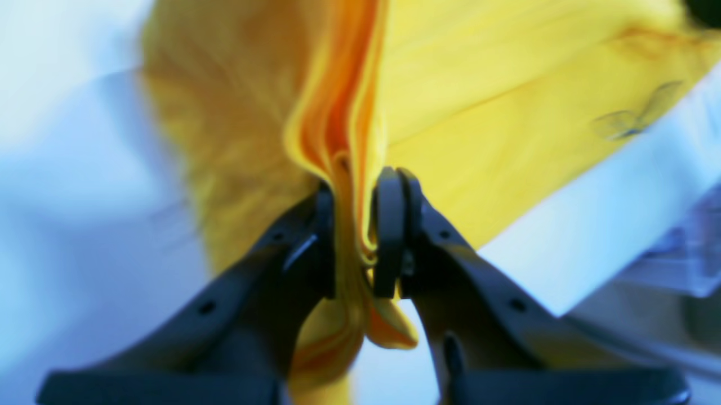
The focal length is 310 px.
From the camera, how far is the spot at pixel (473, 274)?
roughly 6.8 cm

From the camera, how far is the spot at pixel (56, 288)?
roughly 15.8 cm

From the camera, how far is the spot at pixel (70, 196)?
roughly 16.1 cm

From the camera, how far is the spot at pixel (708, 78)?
roughly 28.0 cm

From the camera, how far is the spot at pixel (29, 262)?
roughly 15.6 cm

